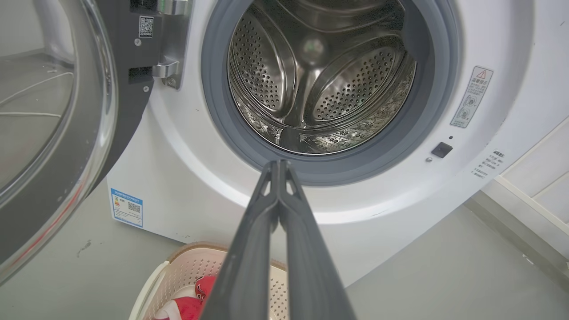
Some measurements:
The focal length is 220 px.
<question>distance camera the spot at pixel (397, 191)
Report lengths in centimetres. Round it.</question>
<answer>39 cm</answer>
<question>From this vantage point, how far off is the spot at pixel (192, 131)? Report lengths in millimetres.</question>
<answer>369 mm</answer>
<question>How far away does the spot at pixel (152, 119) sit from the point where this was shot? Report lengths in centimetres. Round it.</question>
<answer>34 cm</answer>
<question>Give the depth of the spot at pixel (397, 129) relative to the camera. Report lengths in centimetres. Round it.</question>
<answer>36 cm</answer>
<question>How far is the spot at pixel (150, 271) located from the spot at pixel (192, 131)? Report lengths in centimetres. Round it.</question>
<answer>36 cm</answer>
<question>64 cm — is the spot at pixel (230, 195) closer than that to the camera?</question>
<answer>yes</answer>
